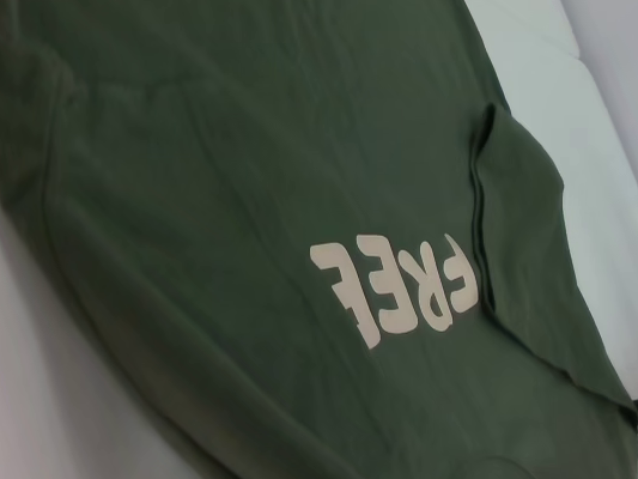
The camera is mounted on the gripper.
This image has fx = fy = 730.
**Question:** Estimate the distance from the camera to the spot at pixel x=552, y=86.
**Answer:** 0.783 metres

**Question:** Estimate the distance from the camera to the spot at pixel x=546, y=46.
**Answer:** 0.825 metres

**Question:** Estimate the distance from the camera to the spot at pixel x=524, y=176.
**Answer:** 0.574 metres

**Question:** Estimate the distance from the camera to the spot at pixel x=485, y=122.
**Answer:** 0.560 metres

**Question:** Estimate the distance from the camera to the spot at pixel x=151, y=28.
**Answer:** 0.312 metres

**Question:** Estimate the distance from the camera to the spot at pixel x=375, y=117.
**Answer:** 0.440 metres

